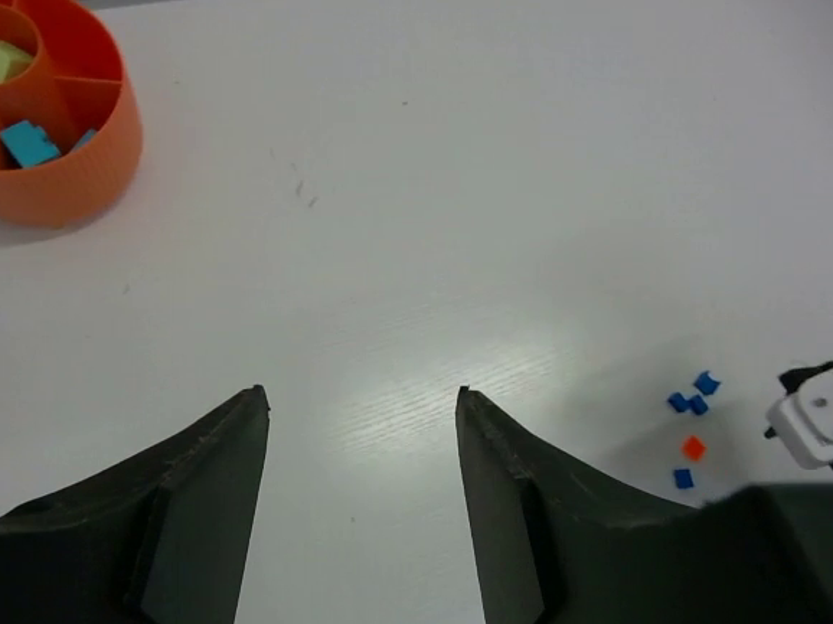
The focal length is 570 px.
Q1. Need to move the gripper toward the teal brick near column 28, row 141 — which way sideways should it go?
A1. left

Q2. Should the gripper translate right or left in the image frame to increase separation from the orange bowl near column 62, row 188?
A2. right

